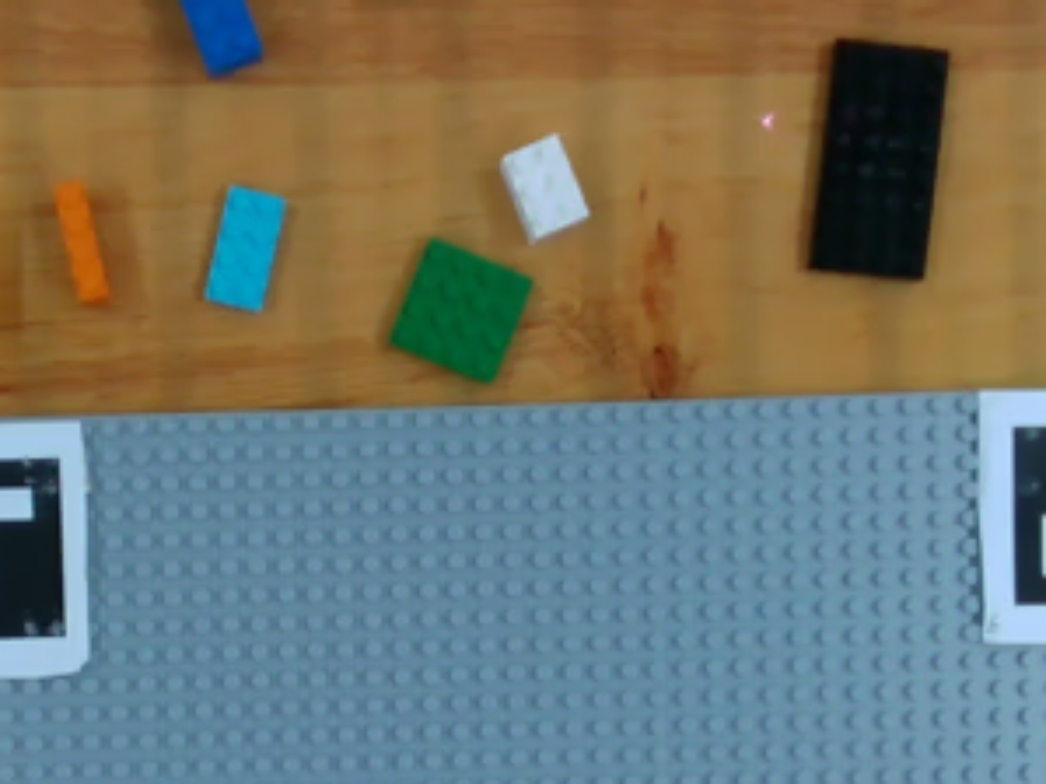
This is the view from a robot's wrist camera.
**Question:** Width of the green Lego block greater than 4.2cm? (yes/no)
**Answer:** No

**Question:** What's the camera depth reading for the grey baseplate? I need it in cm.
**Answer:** 43.4cm

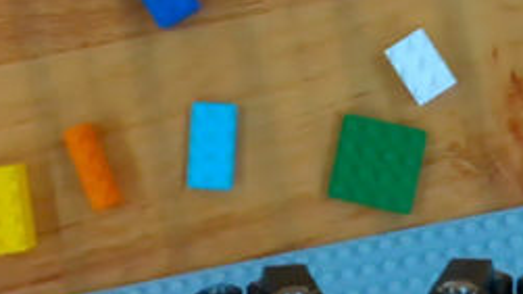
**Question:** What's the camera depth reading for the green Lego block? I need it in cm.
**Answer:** 34.5cm

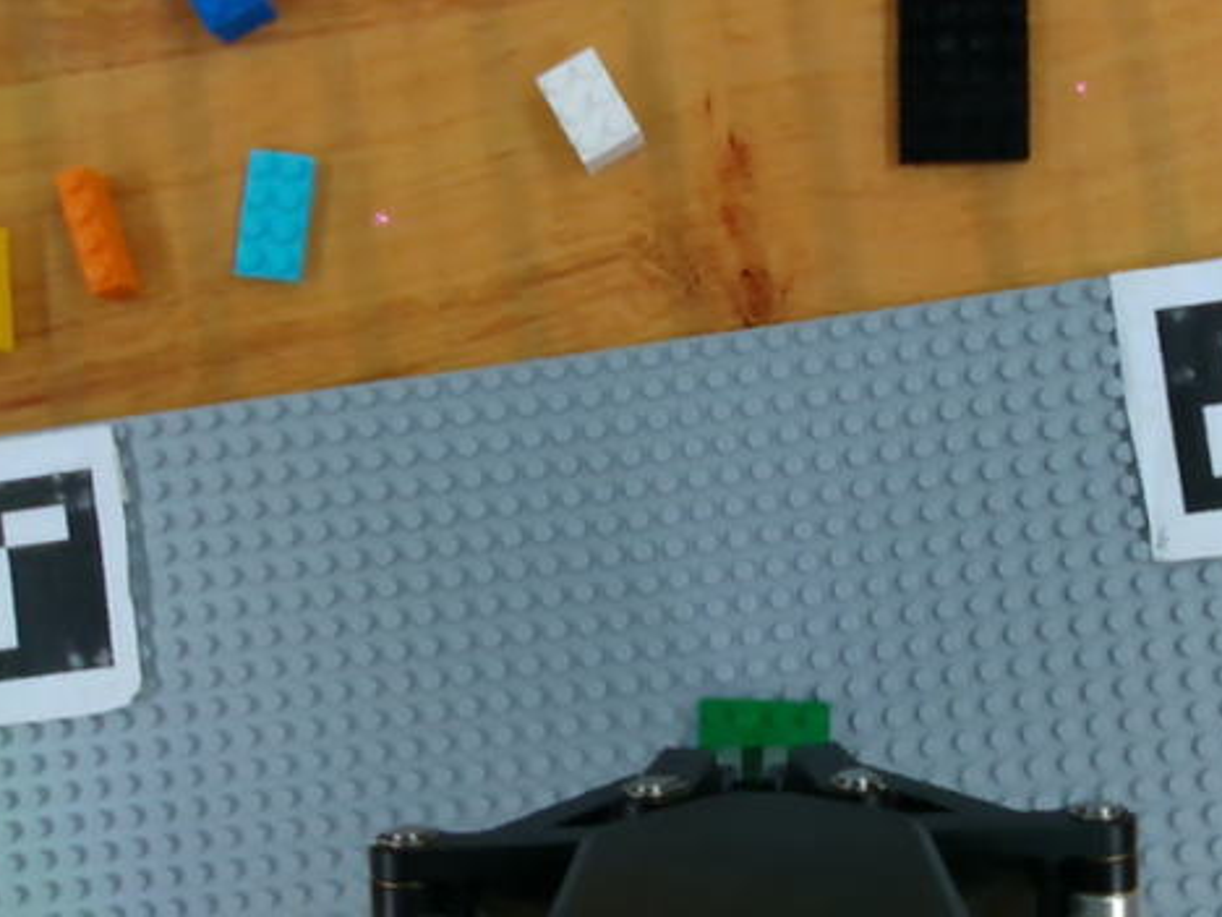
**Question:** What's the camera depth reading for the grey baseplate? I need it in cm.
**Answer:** 28.8cm

